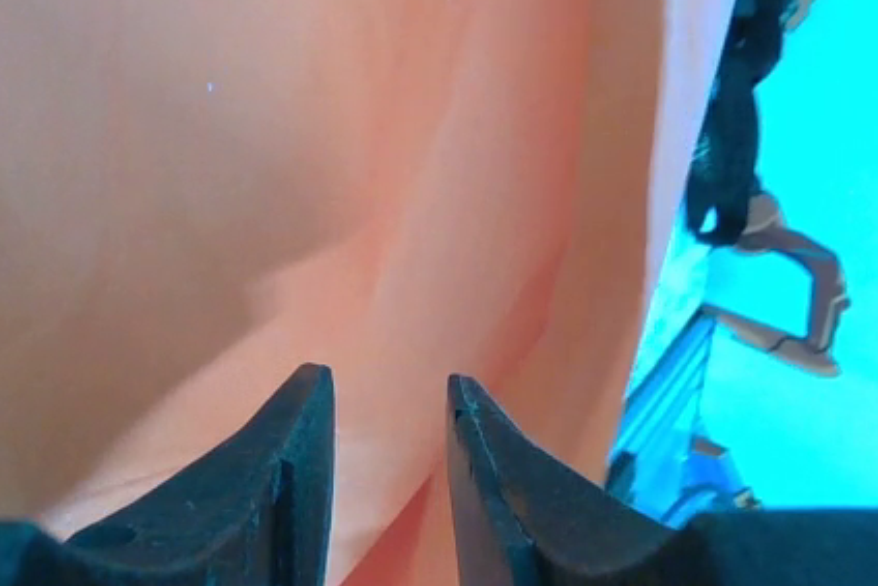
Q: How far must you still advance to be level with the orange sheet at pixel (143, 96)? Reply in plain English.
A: It's 1.0 inches.
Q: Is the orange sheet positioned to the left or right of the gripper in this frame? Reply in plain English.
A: My answer: left.
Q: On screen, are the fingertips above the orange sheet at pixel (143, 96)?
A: No.
